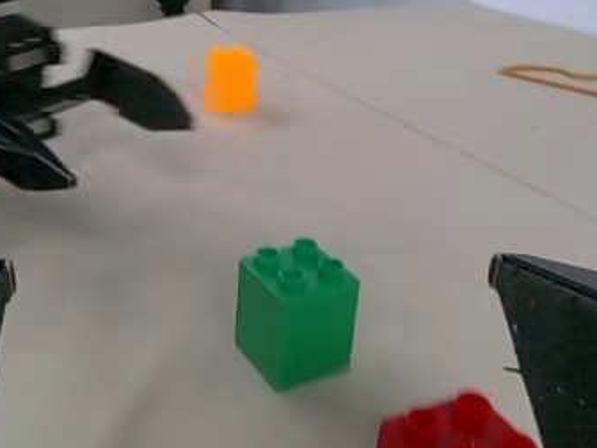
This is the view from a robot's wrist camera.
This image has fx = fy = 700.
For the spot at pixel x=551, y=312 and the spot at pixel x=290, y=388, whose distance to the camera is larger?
The spot at pixel x=290, y=388.

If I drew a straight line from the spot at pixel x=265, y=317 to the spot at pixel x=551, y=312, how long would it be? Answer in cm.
Approx. 15.8 centimeters.

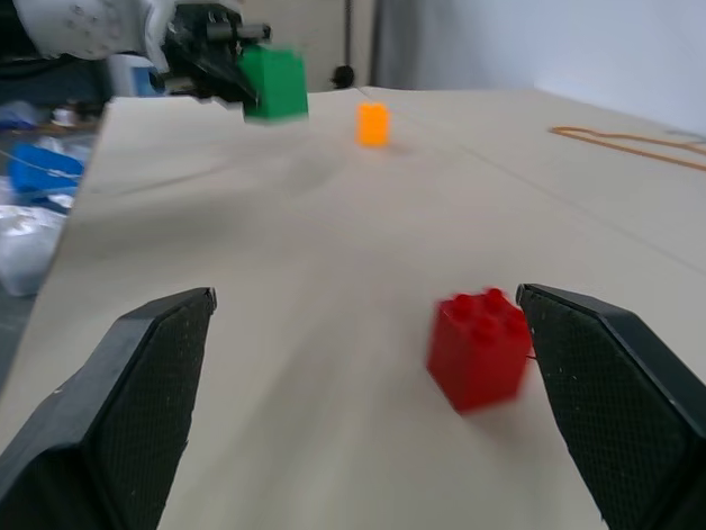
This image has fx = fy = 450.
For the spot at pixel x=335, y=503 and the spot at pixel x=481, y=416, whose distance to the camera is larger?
The spot at pixel x=481, y=416.

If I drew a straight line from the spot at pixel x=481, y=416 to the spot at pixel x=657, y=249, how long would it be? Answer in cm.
Approx. 23.1 centimeters.

